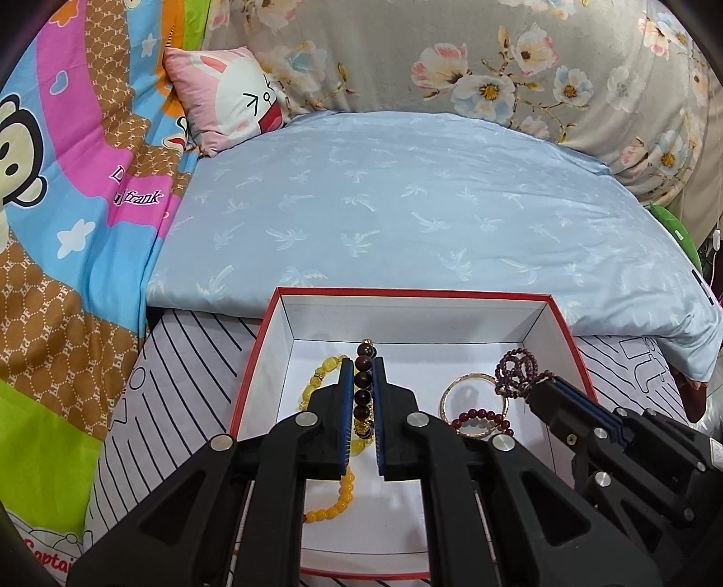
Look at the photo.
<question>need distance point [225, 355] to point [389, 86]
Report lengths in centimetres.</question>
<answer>Approximately 90 centimetres.</answer>
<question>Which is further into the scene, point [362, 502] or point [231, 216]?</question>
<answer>Point [231, 216].</answer>
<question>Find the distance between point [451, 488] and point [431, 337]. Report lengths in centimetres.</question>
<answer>Approximately 19 centimetres.</answer>
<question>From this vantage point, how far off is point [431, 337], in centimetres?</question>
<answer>Approximately 24 centimetres.</answer>
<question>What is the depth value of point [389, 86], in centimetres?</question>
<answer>Approximately 71 centimetres.</answer>
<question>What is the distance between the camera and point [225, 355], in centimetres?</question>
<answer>Approximately 23 centimetres.</answer>
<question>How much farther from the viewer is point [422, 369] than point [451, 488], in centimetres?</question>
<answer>Approximately 18 centimetres.</answer>
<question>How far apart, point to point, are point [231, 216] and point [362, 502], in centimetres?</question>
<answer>Approximately 35 centimetres.</answer>
